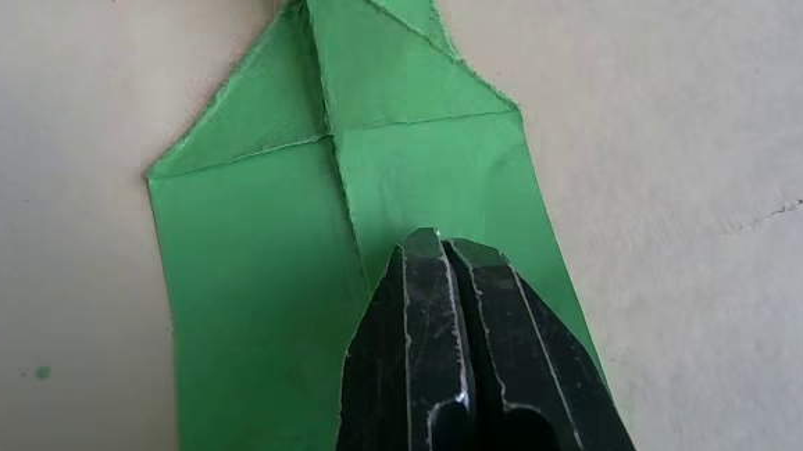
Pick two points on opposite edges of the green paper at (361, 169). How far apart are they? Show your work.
Actual size ≈ 8.0 cm
Edges: (163, 257), (512, 103)
Size in the image = √((512 - 163)² + (257 - 103)²) = 381 px
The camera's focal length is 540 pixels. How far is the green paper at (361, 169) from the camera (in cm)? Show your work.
Depth = focal length × actual size / size in the image = 540 × 8.0 / 381 = 11.3 cm
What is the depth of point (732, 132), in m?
0.116
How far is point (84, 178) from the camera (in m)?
0.111
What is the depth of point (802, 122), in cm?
11.7
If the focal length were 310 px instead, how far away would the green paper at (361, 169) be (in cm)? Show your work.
Depth = focal length × actual size / size in the image = 310 × 8.0 / 381 = 6.5 cm
